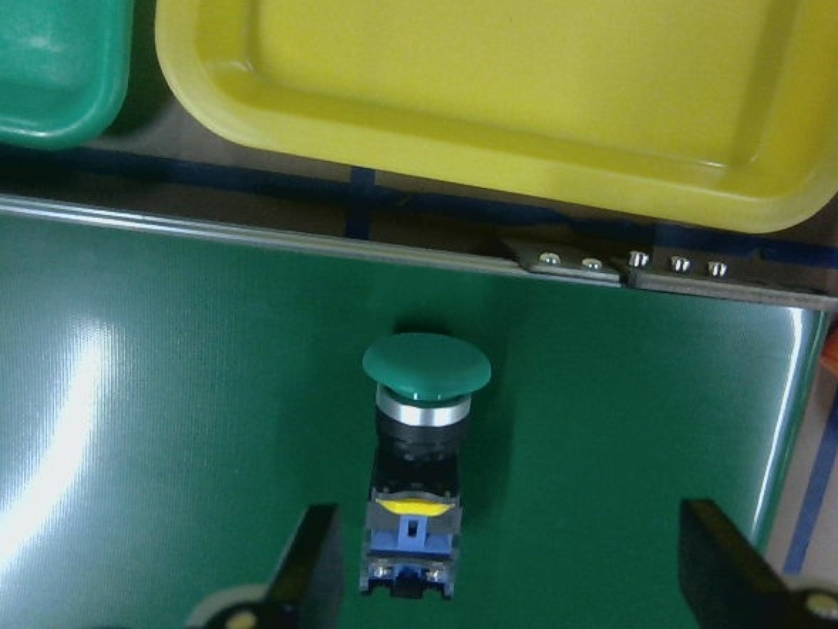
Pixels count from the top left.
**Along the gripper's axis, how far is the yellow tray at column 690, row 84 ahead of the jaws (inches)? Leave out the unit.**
5.0

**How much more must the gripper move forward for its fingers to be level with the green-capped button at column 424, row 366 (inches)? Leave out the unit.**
1.9

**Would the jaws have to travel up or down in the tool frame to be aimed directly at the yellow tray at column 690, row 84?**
up

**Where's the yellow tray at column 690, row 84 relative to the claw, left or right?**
right

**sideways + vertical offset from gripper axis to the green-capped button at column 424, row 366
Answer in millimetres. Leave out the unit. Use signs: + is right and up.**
-22, 28

